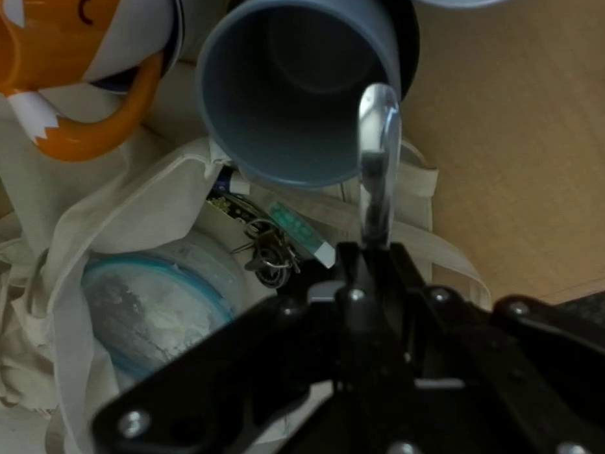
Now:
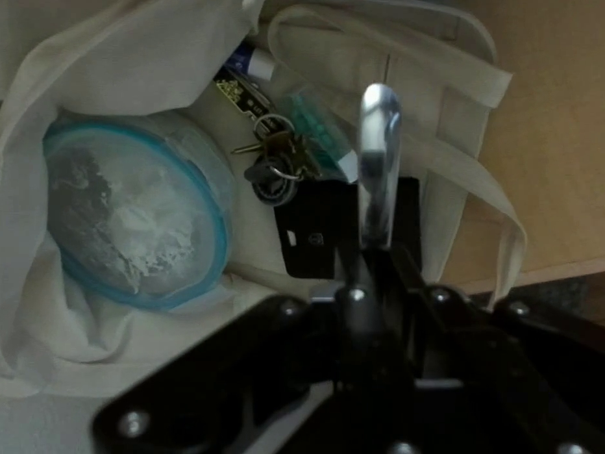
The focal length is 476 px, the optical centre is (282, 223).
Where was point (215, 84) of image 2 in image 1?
[207, 203]
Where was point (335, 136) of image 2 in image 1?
[310, 229]
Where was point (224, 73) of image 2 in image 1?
[212, 193]
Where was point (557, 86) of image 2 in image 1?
[484, 165]
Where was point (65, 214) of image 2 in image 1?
[108, 322]
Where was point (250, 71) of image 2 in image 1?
[232, 190]
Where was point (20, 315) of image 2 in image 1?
[87, 412]
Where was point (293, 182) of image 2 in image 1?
[284, 269]
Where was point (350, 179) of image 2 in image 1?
[327, 265]
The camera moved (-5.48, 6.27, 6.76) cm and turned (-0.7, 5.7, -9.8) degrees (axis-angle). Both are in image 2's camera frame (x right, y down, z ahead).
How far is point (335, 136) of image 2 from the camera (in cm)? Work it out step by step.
In image 1: (310, 229)
Lens distortion: small
Corrected for the turn = (310, 229) rotated by (0.7, -5.7, 9.8) degrees = (262, 224)
Disparity in y = 224 - 136 = 88 px
Pixels from centre = 224 - 223 = 1 px
Depth = (focal length * move down - pixels from centre * move ahead) / disparity = (476 * 6.27 - 1 * 6.76) / 88 = (2984.52 - 6.76) / 88 = 2977.76 / 88 = 33.8 cm
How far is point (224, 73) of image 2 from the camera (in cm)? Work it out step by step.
In image 1: (212, 193)
Lens distortion: small
Corrected for the turn = (212, 193) rotated by (0.7, -5.7, 9.8) degrees = (170, 171)
Disparity in y = 171 - 73 = 98 px
Pixels from centre = 171 - 223 = -52 px
Depth = (focal length * move down - pixels from centre * move ahead) / disparity = (476 * 6.27 - (-52) * 6.76) / 98 = (2984.52 - (-351.52)) / 98 = 3336.04 / 98 = 34.0 cm
